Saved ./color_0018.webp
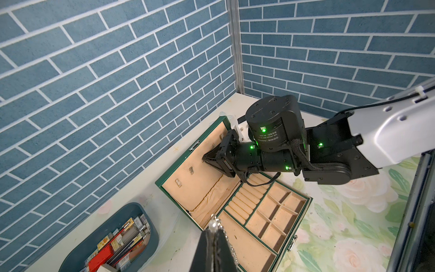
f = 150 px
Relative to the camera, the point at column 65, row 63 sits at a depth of 14.7 inches.
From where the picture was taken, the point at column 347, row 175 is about 7.2 inches away.
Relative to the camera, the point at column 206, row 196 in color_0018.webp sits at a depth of 15.6 inches.
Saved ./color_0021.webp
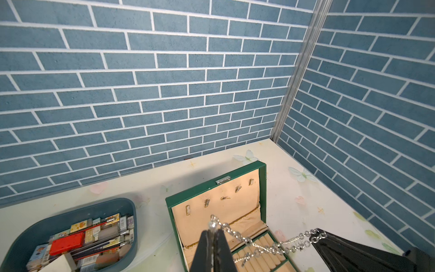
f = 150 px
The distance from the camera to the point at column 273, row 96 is 27.4 inches.
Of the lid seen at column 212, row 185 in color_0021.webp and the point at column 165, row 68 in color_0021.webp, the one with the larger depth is the point at column 165, row 68 in color_0021.webp.
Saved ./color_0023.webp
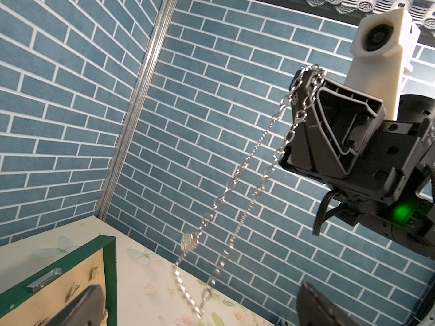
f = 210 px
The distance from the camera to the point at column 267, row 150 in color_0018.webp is 8.6 inches.
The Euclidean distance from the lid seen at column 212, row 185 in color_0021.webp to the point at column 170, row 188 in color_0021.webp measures 11.4 inches.
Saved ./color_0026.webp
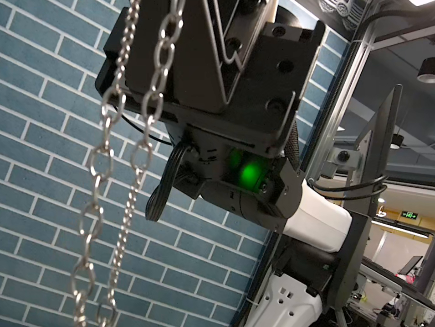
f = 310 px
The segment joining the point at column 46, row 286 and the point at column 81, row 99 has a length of 14.3 inches.
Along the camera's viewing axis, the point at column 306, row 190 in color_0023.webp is 25.8 inches out.
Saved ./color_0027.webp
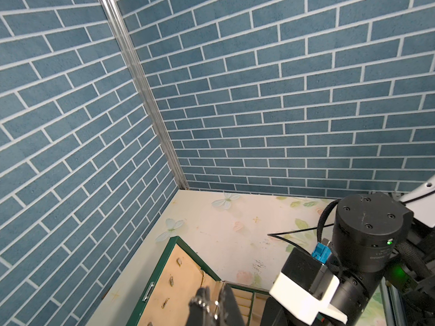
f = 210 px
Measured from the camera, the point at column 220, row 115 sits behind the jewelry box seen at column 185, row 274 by 11.5 inches.
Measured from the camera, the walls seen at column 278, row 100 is 24.9 inches away.
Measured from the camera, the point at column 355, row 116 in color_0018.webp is 7.4 inches away.
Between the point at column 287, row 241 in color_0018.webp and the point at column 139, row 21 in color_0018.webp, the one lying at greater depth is the point at column 139, row 21 in color_0018.webp.
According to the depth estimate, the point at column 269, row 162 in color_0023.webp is 26.3 inches from the camera.
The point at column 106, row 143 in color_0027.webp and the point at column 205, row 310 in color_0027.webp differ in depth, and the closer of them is the point at column 205, row 310 in color_0027.webp.
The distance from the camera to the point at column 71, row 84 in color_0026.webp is 21.2 inches.
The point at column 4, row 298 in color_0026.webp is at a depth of 20.4 inches.
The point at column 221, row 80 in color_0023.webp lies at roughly 26.8 inches from the camera.
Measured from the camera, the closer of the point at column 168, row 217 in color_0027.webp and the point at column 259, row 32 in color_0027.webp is the point at column 259, row 32 in color_0027.webp.
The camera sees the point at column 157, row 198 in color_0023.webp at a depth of 28.7 inches.
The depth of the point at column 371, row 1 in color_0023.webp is 23.5 inches.
